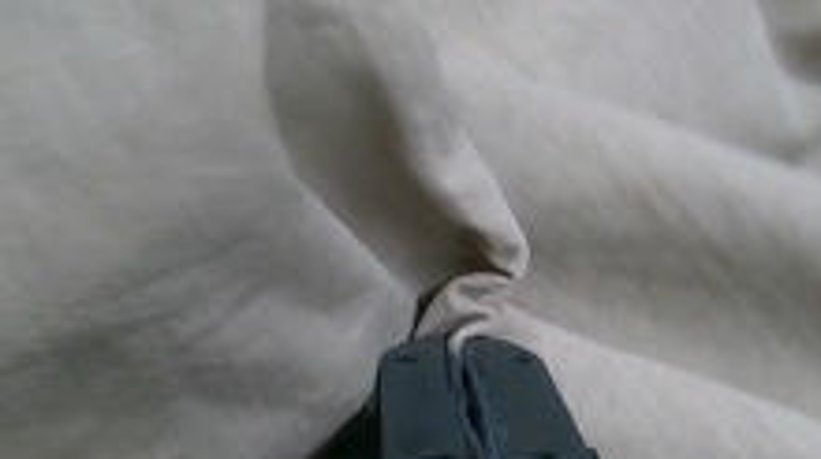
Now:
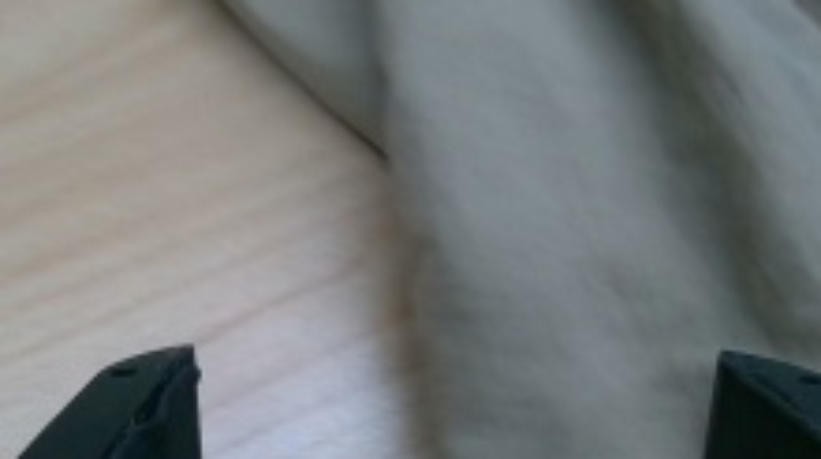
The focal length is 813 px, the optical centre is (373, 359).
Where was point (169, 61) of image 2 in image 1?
out of view
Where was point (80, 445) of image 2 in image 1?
on the gripper
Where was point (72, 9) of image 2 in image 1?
out of view
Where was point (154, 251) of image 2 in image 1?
out of view
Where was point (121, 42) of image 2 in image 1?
out of view
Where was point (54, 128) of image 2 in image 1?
out of view
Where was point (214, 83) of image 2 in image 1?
out of view
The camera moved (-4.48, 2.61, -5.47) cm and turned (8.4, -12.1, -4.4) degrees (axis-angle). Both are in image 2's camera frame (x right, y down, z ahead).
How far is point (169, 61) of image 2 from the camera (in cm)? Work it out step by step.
Same point in image 1: out of view, so can't triangulate
Estimated depth ≈ 19.5 cm
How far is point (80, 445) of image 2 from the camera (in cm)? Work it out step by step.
Same point in image 1: it moves with the camera, so can't triangulate
Estimated depth ≈ 7.6 cm
